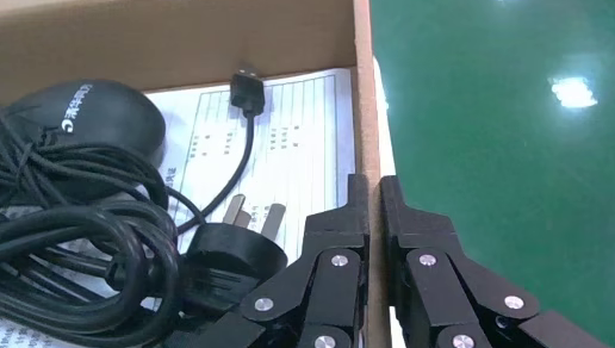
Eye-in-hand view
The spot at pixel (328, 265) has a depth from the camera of 0.111 meters.
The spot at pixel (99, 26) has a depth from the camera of 0.277 meters.
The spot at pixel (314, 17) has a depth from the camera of 0.269 meters.
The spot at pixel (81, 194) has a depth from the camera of 0.215 meters.
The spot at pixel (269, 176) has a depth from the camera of 0.243 meters.
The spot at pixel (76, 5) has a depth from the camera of 0.269 meters.
